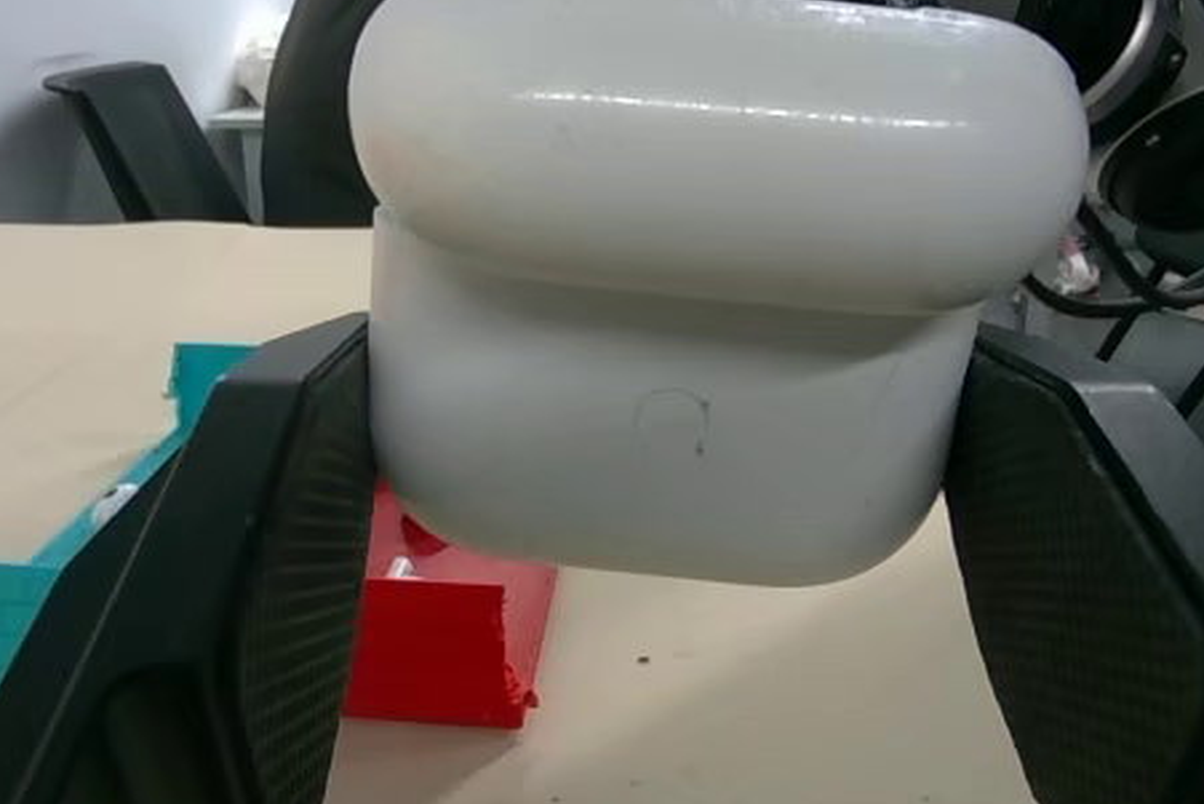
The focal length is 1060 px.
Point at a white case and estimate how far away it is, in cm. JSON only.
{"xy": [695, 305], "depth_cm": 8.3}
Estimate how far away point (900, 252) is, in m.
0.07
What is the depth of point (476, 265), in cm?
8.1
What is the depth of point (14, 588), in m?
0.25
